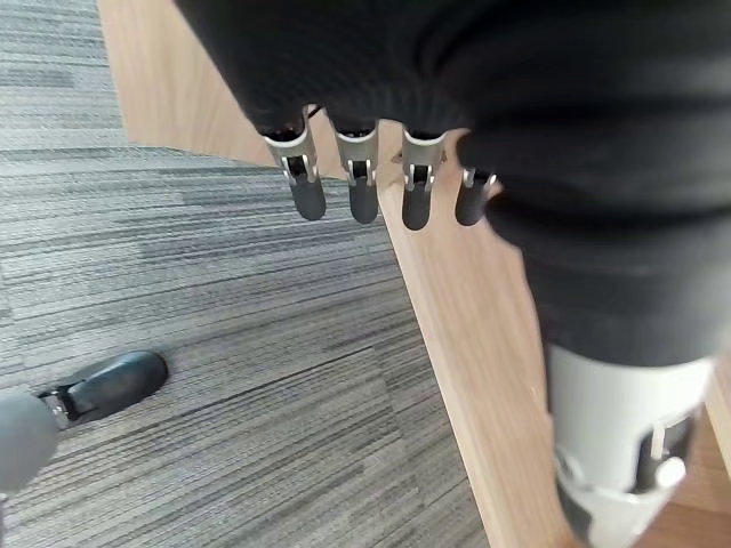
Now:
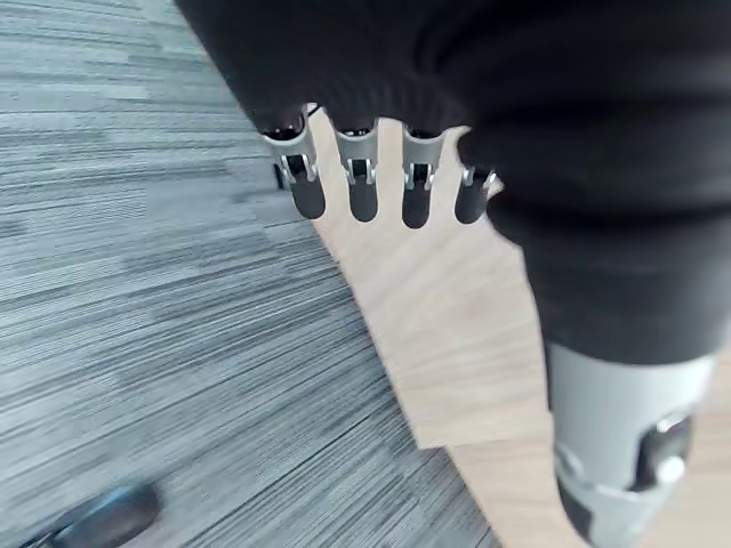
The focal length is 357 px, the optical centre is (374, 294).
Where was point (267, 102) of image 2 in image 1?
on the gripper
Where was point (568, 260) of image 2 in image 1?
on the gripper
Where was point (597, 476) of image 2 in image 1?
on the gripper
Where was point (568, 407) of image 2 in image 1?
on the gripper
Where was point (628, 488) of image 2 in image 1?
on the gripper
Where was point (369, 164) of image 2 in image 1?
on the gripper
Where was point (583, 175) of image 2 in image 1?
on the gripper
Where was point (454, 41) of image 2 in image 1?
on the gripper
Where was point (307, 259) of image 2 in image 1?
hidden
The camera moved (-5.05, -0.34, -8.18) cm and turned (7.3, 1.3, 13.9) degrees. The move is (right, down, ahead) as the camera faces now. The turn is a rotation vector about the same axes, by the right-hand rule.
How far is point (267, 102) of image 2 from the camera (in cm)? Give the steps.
Match in image 1: it moves with the camera, so can't triangulate
Depth ≈ 8.5 cm
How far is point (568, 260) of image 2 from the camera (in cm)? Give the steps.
Match in image 1: it moves with the camera, so can't triangulate
Depth ≈ 6.0 cm
